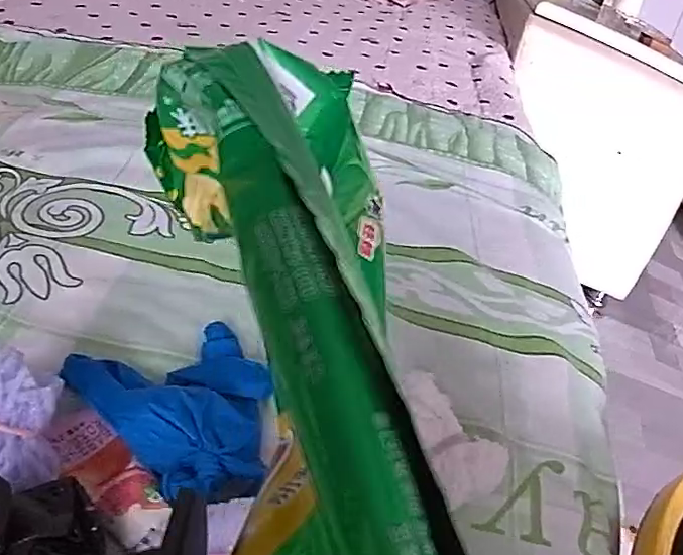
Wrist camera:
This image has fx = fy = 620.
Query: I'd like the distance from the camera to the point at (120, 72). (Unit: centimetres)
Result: 71.1 cm.
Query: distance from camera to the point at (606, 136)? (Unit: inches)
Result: Roughly 46.9 in from the viewpoint.
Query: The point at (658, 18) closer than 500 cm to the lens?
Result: Yes.
